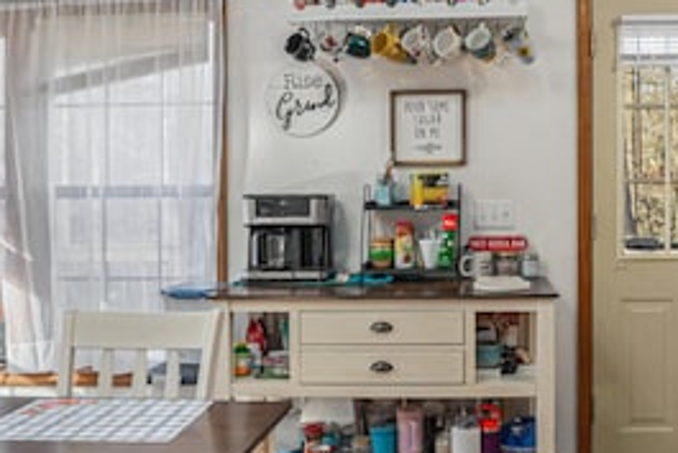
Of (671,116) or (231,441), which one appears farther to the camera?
(671,116)

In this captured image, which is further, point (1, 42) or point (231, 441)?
point (1, 42)

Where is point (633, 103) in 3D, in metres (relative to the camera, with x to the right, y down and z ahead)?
(1.19, -0.50, 2.96)

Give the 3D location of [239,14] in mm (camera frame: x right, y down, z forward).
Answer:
(-390, -881, 3255)

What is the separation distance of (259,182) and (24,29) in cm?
115

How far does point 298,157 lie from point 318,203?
35 centimetres

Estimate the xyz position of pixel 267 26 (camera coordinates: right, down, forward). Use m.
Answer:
(-0.28, -0.83, 3.24)

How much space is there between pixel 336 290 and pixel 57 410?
117 cm

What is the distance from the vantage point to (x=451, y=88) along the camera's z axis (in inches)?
122

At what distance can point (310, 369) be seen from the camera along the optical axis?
2.77 meters

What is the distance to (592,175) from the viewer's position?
299cm

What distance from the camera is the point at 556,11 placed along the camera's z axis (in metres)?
2.99

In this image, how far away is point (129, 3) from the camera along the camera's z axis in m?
3.29

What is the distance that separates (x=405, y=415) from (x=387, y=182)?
0.89 m

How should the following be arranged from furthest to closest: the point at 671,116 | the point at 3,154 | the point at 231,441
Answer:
the point at 3,154 > the point at 671,116 > the point at 231,441

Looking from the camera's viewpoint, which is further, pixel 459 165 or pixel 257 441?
pixel 459 165

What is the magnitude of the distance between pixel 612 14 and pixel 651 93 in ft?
1.17

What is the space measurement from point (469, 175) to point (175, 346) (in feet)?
4.89

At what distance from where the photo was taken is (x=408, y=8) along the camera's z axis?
290 centimetres

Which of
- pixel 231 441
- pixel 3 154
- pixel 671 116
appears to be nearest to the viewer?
pixel 231 441

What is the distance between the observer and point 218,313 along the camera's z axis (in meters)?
2.05

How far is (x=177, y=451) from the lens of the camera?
1.56 meters

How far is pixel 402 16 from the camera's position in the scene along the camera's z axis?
2.91m
